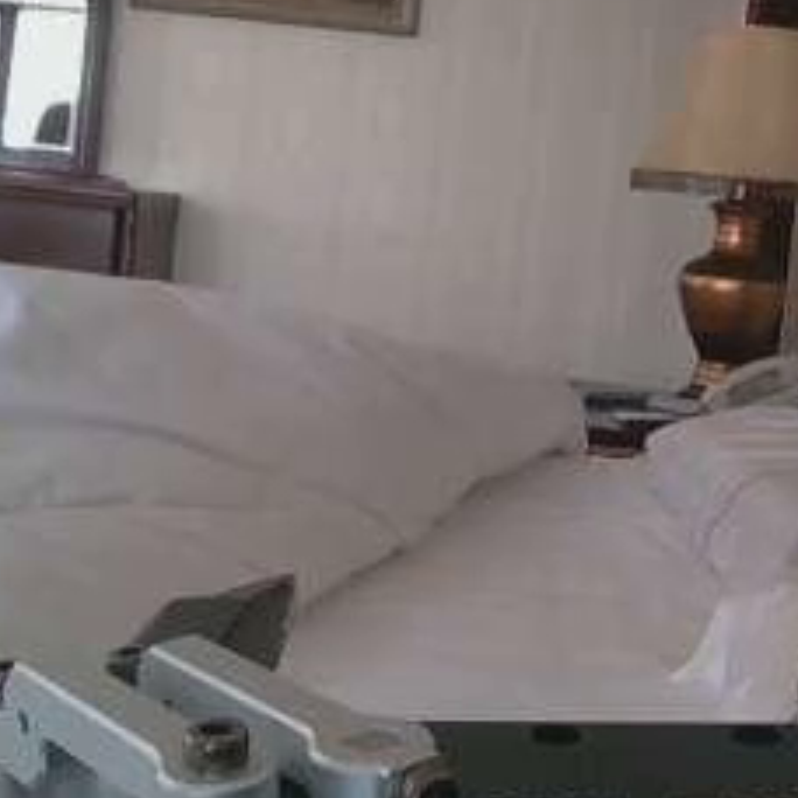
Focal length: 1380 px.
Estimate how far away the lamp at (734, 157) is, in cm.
259.6
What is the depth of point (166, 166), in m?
3.765
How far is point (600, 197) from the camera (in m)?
3.843
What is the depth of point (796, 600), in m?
0.974
